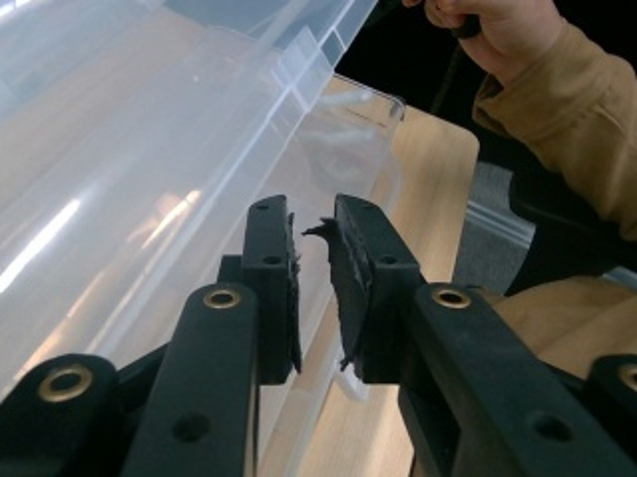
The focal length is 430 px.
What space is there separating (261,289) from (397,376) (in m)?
0.03

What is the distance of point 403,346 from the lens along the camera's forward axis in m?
0.09

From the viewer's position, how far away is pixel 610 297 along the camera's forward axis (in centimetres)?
44.7

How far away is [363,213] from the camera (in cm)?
10.5

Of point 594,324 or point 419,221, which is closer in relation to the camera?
point 594,324

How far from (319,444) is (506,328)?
29.2 centimetres

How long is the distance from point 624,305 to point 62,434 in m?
0.40

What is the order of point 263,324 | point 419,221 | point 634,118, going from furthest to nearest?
1. point 419,221
2. point 634,118
3. point 263,324

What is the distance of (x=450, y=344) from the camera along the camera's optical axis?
66 mm

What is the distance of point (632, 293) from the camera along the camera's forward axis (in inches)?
17.77

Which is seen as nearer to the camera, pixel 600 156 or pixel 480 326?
pixel 480 326

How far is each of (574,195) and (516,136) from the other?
0.366ft

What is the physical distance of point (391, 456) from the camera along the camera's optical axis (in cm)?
33.4

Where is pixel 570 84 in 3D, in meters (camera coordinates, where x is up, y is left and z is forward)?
(0.132, -0.214, 0.388)

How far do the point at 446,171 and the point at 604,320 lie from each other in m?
0.25

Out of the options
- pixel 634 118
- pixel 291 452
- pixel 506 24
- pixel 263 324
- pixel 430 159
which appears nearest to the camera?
pixel 263 324

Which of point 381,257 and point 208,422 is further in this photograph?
point 381,257

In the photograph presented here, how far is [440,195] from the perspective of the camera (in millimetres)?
511

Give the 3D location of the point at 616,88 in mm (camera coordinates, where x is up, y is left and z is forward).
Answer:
(129, -254, 393)

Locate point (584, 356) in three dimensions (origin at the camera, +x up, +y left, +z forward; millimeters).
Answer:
(-83, -185, 319)

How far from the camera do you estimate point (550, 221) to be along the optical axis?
1.576 ft

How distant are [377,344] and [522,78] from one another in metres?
0.38

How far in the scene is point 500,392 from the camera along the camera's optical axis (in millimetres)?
57
